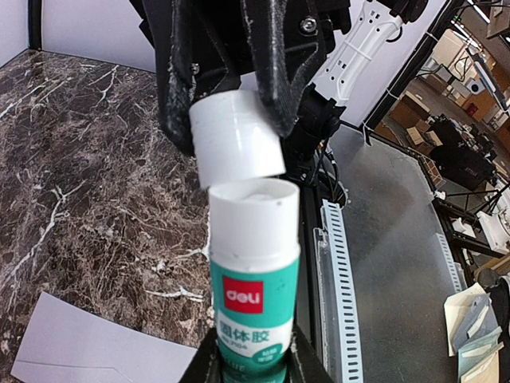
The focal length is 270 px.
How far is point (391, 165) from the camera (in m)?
0.705
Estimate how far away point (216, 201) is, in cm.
6.0
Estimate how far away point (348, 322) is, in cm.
35.6
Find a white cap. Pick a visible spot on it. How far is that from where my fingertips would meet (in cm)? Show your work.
Where the fingertips would meet: at (254, 338), depth ≈ 9.2 cm
White cap: at (236, 136), depth ≈ 6.3 cm
Forward = object depth - fingertip depth = 6.3 - 9.2 = -2.9 cm
Right of the fingertips ≈ -0.5 cm
Down from the fingertips ≈ -6.7 cm
Straight-line distance = sqrt(forward^2 + right^2 + down^2) = sqrt((-2.9)^2 + (-0.5)^2 + (-6.7)^2) = 7.3 cm
